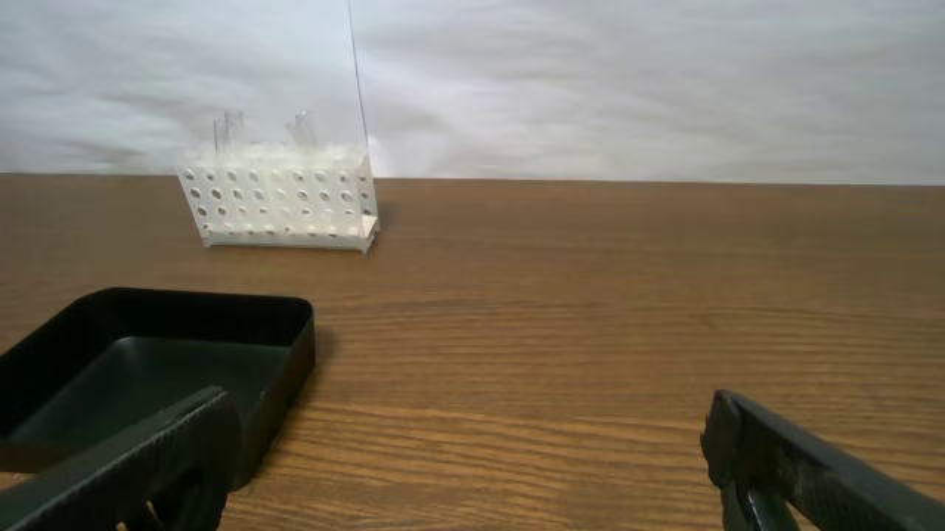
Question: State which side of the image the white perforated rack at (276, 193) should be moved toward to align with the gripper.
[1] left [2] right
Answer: 2

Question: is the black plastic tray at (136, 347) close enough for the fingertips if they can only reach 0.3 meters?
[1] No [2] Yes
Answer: 1

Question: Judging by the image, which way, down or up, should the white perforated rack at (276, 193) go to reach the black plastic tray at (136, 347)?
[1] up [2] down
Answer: 2

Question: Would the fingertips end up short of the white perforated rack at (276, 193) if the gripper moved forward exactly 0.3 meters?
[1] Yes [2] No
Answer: 1

